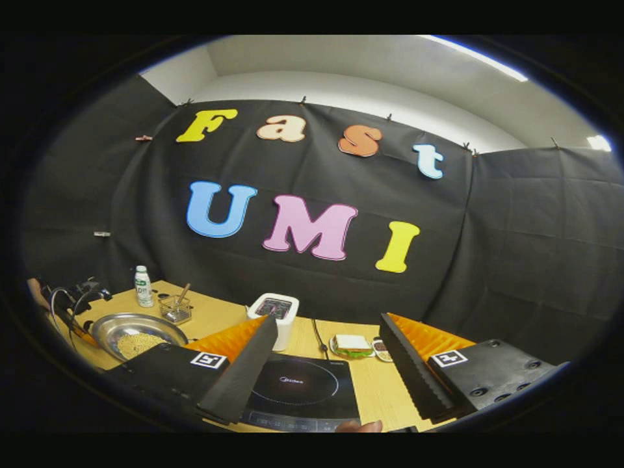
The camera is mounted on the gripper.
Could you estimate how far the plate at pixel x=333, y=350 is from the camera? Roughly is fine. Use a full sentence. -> The distance from the camera to the plate at pixel x=333, y=350 is 545 millimetres.
